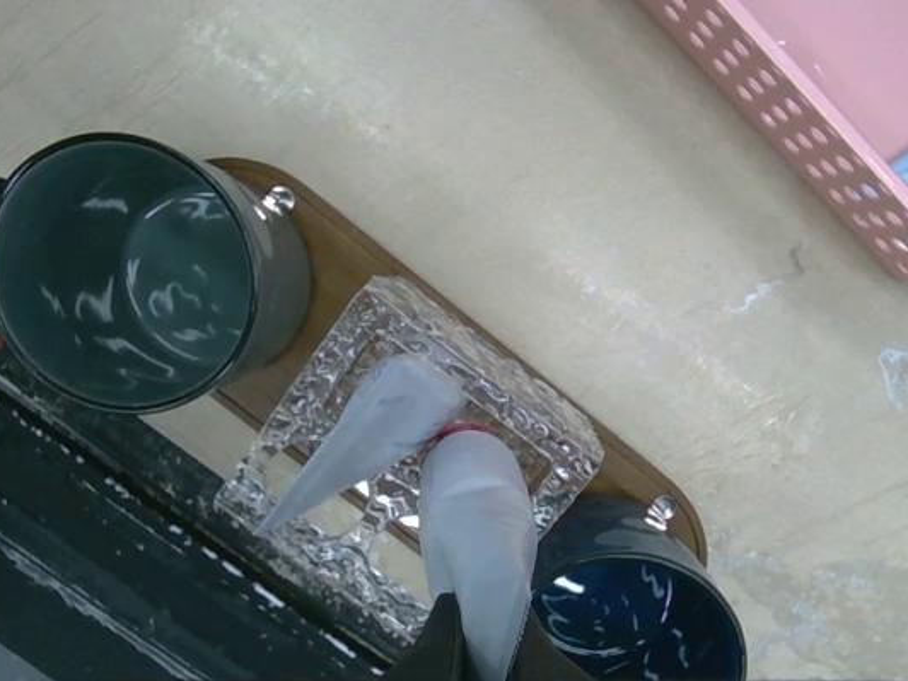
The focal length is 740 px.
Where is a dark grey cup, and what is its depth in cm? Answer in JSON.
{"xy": [145, 263], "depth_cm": 31.3}
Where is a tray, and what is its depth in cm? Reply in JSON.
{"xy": [347, 255], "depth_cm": 32.0}
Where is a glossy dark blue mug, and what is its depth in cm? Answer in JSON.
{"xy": [632, 610], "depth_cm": 29.4}
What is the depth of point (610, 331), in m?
0.352
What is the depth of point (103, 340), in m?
0.281
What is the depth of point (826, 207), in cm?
33.8
